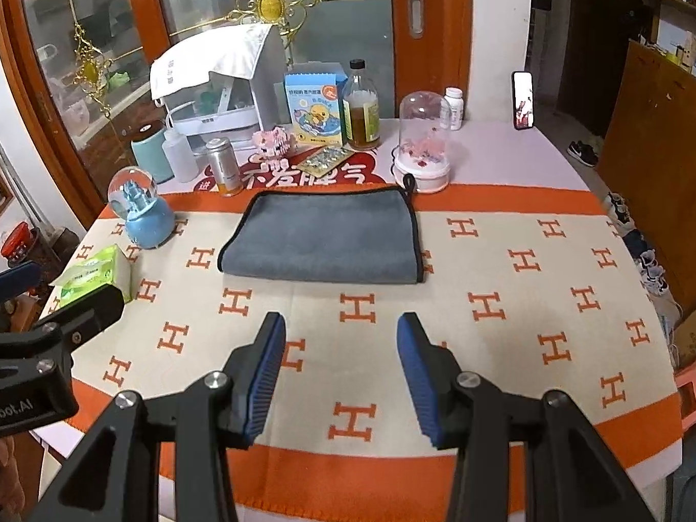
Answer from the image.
- If a robot planned a grasp for the grey towel at (355, 236) assuming it was the size of the blue snow globe, would it overestimate or underestimate the object's width?
= underestimate
- Where should a robot be, left or right of the blue snow globe, to pull it away from the side edge of the picture it's nearest?
= right
- If x were measured leftward from the right edge, which of the blue snow globe and the image centre would have the higher x, the object or the centre?
= the object
- Someone mistakenly called the smaller of these two the bigger one. Which did they call bigger, the grey towel at (355, 236) or the blue snow globe?
= the blue snow globe
